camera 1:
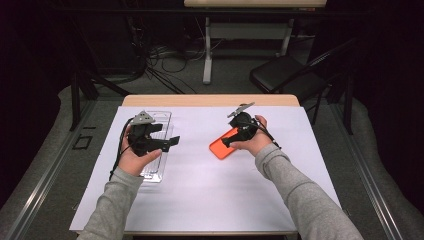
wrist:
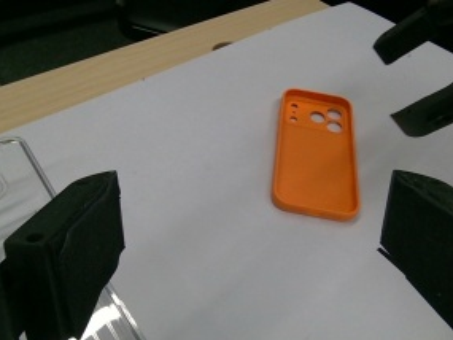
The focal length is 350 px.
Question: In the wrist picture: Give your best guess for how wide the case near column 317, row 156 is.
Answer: 8.1 centimetres

